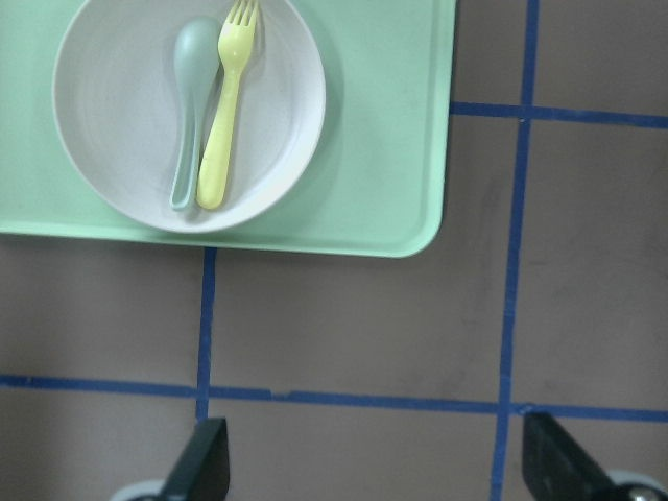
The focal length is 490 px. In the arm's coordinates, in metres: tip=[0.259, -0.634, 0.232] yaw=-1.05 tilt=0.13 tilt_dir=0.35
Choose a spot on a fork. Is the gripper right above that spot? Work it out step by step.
Fork: pixel (235, 42)
Going straight down, the gripper lands at: (347, 329)
Offset right in the picture ≈ -0.081 m
Offset up in the picture ≈ 0.221 m
Picture right, in the arm's axes = (cos(yaw), sin(yaw)) = (cos(-1.05), sin(-1.05)) = (0.498, -0.867)
Picture up, in the arm's axes = (-sin(yaw), cos(yaw)) = (0.867, 0.498)
Move = offset right × picture right + offset up × picture up = -0.081 × (0.498, -0.867) + 0.221 × (0.867, 0.498) = (0.151, 0.180) m
Goal = tip + move = (0.259, -0.634) + (0.151, 0.180) = (0.410, -0.454) m
Distance to move = √(0.151² + 0.180²) = 0.235 m
Lined up (within 0.02 m)? 0.235 ≥ 0.02, so no
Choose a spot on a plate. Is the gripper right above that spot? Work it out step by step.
Plate: pixel (115, 80)
Going straight down, the gripper lands at: (347, 329)
Offset right in the picture ≈ -0.176 m
Offset up in the picture ≈ 0.198 m
Picture right, in the arm's axes = (cos(yaw), sin(yaw)) = (cos(-1.05), sin(-1.05)) = (0.498, -0.867)
Picture up, in the arm's axes = (-sin(yaw), cos(yaw)) = (0.867, 0.498)
Move = offset right × picture right + offset up × picture up = -0.176 × (0.498, -0.867) + 0.198 × (0.867, 0.498) = (0.084, 0.251) m
Goal = tip + move = (0.259, -0.634) + (0.084, 0.251) = (0.343, -0.383) m
Distance to move = √(0.084² + 0.251²) = 0.265 m
Lined up (within 0.02 m)? 0.265 ≥ 0.02, so no
